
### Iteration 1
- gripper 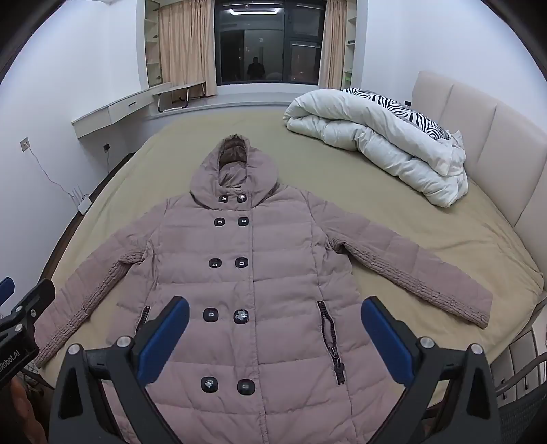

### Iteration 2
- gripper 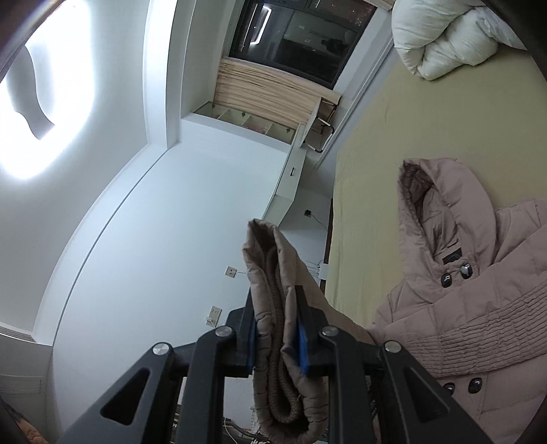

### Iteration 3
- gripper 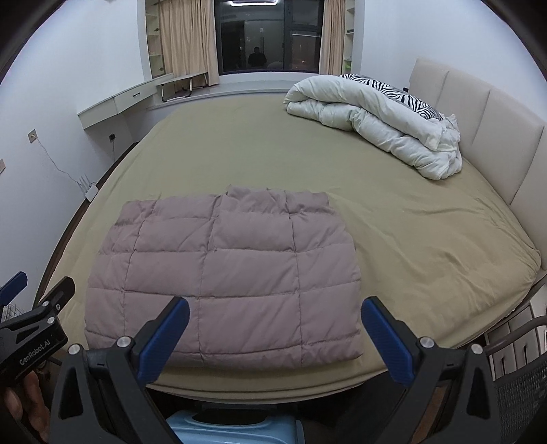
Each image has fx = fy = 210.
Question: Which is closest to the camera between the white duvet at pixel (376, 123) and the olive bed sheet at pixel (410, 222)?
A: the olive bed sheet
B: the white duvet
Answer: A

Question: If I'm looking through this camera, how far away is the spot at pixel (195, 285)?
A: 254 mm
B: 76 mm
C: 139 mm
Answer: A

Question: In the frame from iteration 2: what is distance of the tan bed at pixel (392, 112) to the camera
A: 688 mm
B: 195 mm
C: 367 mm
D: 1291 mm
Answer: A

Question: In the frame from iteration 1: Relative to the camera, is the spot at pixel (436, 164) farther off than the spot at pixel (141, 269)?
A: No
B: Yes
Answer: B

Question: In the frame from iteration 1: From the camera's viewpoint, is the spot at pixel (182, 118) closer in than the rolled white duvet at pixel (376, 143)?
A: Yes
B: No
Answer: B

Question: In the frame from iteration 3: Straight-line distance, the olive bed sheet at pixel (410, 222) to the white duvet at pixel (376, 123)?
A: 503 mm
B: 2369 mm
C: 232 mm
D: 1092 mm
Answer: A

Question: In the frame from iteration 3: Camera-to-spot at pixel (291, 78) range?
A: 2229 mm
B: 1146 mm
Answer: A

